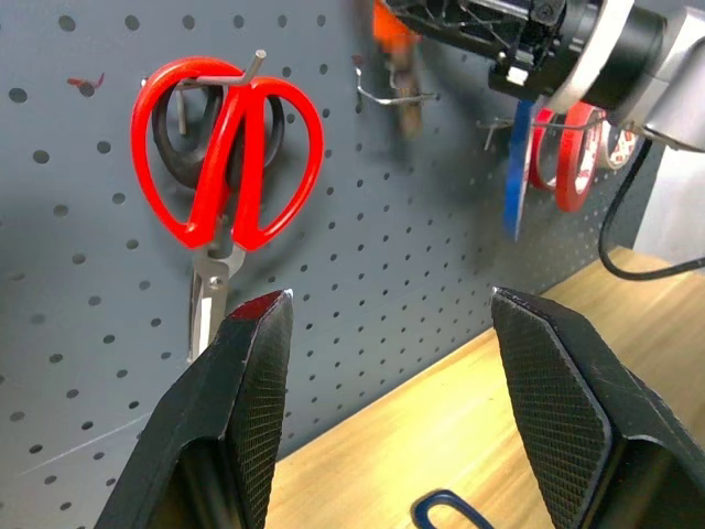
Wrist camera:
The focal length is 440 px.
Along the depth axis, pixel (583, 181) lies beyond pixel (559, 452) by 32.0 centimetres.
The distance between the lens and pixel (292, 162) is 26.0 centimetres.
Between pixel (125, 412) and pixel (614, 374), the one lying at greater depth is pixel (125, 412).
The distance of pixel (583, 181) from pixel (559, 452) is about 38.2 centimetres.
